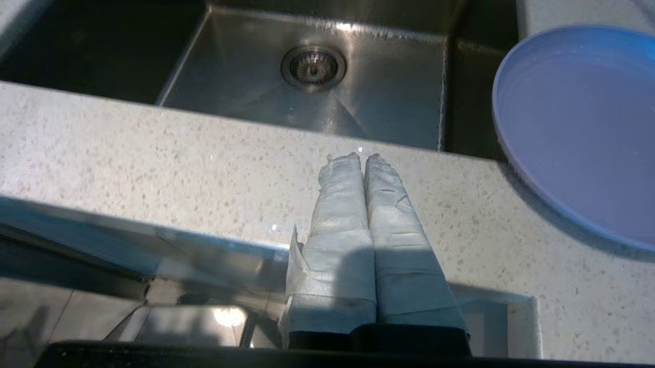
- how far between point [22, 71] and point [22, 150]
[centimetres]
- ~13.3 centimeters
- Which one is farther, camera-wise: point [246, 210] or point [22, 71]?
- Point [22, 71] lies farther out.
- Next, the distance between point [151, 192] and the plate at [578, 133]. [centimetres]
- Looks like 32.4 centimeters.
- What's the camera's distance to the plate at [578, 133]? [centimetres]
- Looks like 24.6 centimeters.
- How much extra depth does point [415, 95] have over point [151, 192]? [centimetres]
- 31.1 centimeters, approximately.
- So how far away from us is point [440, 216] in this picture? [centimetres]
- Point [440, 216] sits about 22.9 centimeters away.
